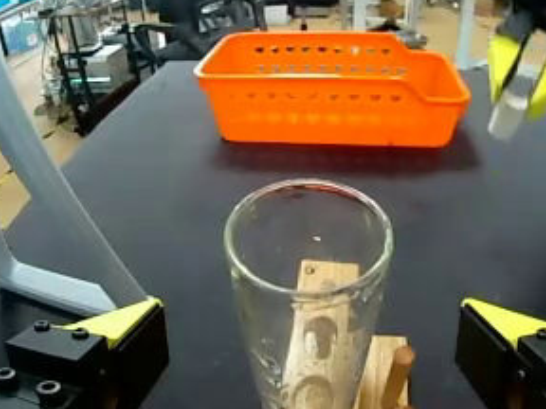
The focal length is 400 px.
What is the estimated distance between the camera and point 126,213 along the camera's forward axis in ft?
1.25

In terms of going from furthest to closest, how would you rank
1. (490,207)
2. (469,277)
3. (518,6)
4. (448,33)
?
(448,33)
(490,207)
(469,277)
(518,6)

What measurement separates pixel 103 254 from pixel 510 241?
32.1 cm

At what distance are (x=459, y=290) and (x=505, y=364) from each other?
228 millimetres

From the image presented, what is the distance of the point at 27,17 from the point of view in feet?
12.01

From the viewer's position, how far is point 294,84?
15.10 inches

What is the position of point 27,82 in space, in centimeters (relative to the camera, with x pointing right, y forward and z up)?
(-218.0, 293.7, 99.1)

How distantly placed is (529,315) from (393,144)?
0.789 feet

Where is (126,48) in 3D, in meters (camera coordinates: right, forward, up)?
(-0.994, 2.399, 1.004)

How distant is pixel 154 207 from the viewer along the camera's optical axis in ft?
1.26

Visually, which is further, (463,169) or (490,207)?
(463,169)

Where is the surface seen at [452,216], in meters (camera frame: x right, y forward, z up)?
(0.161, 0.340, -0.014)

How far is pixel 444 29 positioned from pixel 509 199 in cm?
357.3

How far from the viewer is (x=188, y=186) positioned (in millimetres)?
404

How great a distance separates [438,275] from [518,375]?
0.792 feet

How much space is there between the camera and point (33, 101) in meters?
2.59

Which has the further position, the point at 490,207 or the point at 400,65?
the point at 400,65

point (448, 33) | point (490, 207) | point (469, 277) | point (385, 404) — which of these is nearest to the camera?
point (385, 404)

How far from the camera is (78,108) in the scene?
209.9 cm

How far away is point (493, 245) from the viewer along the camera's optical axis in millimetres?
309

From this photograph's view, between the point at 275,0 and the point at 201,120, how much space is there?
6.840 ft

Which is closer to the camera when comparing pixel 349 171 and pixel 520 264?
pixel 520 264

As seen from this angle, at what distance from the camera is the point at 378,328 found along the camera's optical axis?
267 mm
